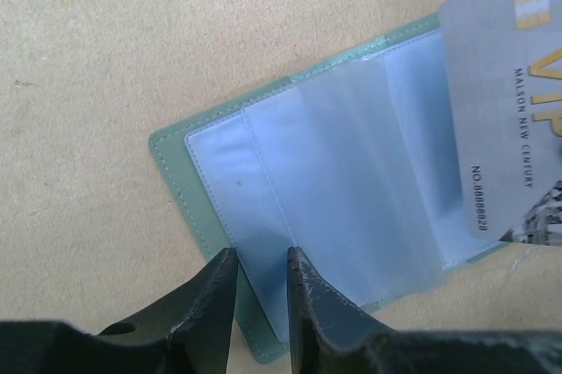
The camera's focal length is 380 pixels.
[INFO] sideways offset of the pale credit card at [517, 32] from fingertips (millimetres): 79 right
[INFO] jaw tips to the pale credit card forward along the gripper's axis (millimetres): 29
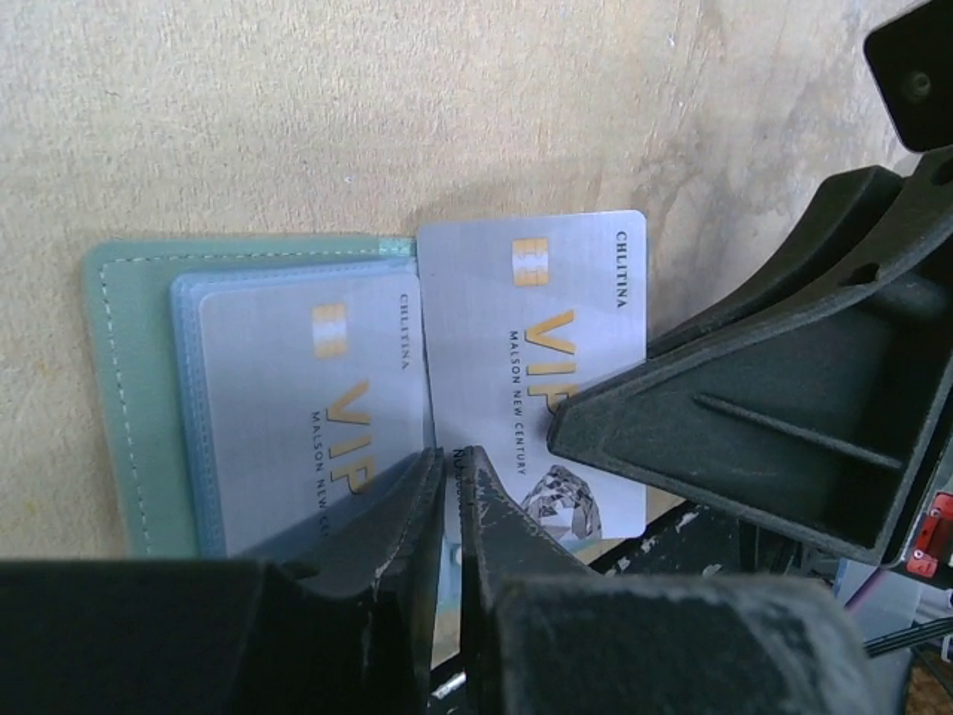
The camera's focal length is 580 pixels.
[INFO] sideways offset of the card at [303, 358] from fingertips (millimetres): 29 left
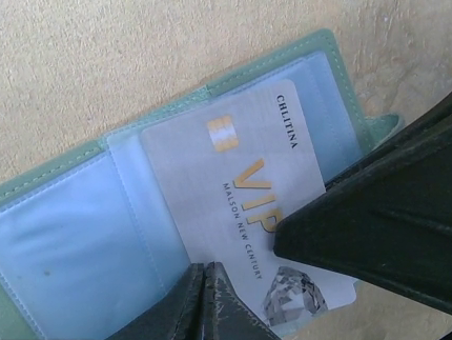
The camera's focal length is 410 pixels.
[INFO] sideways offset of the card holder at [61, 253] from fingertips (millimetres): 47 left
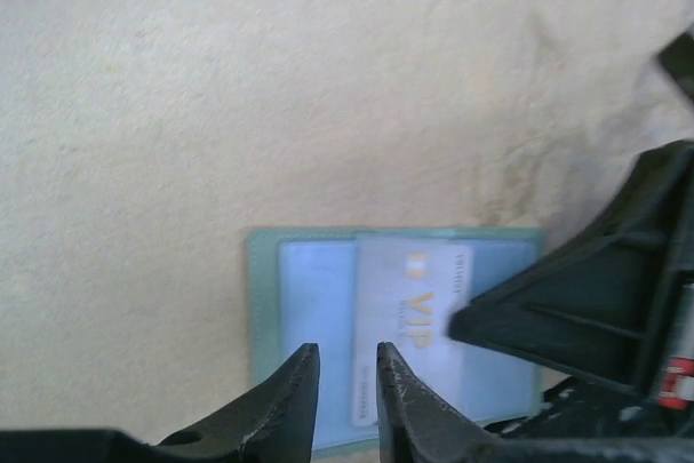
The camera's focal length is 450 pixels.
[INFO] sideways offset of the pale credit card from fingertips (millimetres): 28 right
